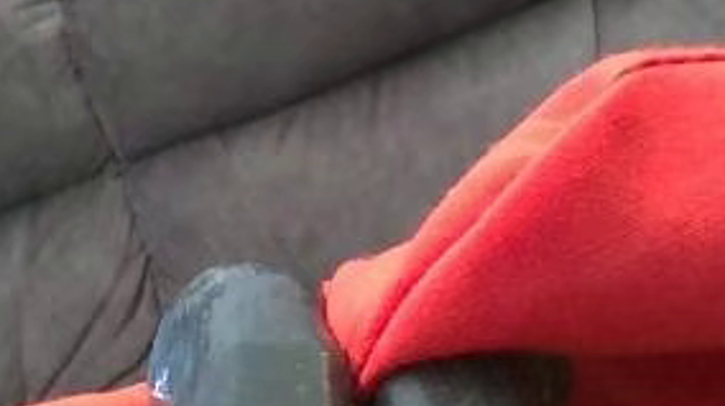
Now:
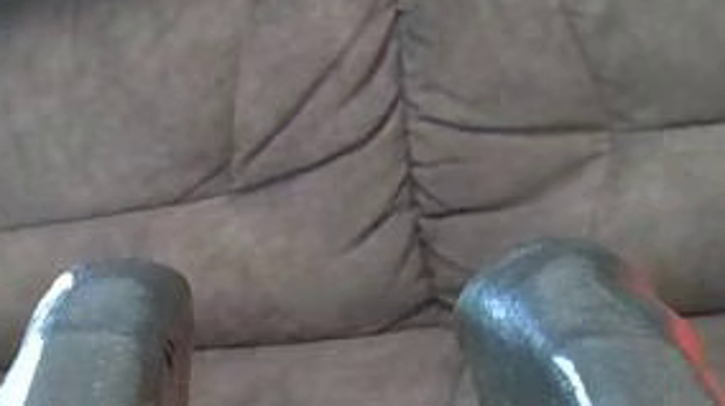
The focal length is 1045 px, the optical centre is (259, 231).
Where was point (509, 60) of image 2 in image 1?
hidden
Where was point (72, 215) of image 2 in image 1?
out of view
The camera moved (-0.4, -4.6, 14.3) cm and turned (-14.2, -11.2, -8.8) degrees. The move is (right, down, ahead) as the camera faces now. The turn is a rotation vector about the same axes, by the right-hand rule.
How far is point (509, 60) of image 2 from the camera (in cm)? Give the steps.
Match in image 1: hidden, so can't triangulate
Estimated depth ≈ 68.1 cm
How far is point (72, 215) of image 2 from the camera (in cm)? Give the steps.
Match in image 1: out of view, so can't triangulate
Estimated depth ≈ 82.7 cm
